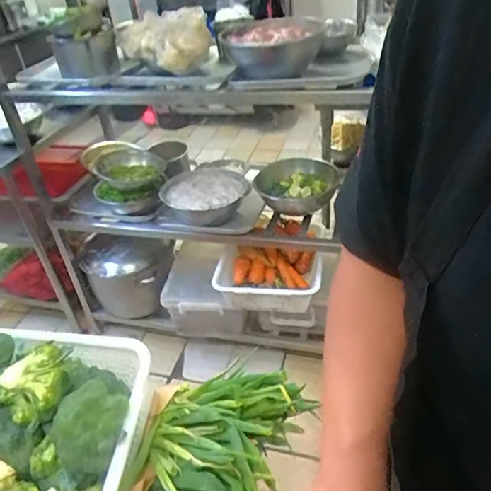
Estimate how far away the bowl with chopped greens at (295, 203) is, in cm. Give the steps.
Edges: (252, 183), (339, 183)
Physical size: about 28.4 cm
Size in pixels = 339 - 252 = 87 px
Focal length: about 450 px
Depth = focal length * physical size / size in pixels = 450 * 28.4 / 87 = 146.9 cm
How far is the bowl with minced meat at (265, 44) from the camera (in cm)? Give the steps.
Edges: (219, 40), (325, 31)
Physical size: about 28.2 cm
Size in pixels = sqrt((325 - 219)^2 + (40 - 31)^2) = 106 px
Depth = focal length * physical size / size in pixels = 450 * 28.2 / 106 = 119.7 cm
